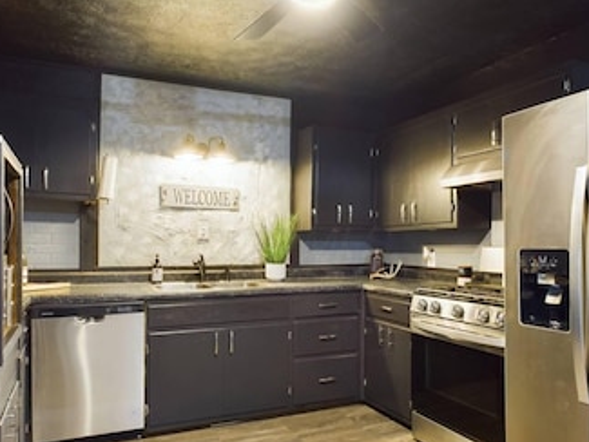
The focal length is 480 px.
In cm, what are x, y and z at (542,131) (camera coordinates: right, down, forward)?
(105, -37, 212)

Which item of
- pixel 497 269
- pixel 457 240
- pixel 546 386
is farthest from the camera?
pixel 457 240

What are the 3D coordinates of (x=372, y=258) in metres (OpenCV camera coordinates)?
(0.73, 0.36, 4.60)

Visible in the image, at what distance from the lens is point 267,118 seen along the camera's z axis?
13.9 feet

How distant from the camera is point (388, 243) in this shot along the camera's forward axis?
466 centimetres

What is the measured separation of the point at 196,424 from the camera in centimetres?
314

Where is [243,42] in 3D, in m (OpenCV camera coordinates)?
(-0.32, -1.11, 3.07)

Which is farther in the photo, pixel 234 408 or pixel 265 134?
pixel 265 134

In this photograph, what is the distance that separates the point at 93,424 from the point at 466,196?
2922 millimetres

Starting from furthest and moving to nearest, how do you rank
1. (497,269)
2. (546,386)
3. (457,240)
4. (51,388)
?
(457,240) → (497,269) → (51,388) → (546,386)

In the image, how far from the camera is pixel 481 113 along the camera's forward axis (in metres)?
3.30

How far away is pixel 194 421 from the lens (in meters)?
3.12

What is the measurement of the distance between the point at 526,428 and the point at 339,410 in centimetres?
165

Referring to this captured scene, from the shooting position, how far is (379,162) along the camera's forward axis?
172 inches

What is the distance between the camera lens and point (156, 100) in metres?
3.81

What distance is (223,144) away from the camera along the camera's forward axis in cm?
395

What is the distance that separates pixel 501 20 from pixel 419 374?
7.05 ft

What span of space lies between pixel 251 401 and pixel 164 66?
2.45m

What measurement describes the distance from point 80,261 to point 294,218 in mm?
1742

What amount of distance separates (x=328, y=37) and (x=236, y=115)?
130cm

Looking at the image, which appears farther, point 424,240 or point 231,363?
point 424,240

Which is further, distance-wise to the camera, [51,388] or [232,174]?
[232,174]

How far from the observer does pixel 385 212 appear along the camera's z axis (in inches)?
168
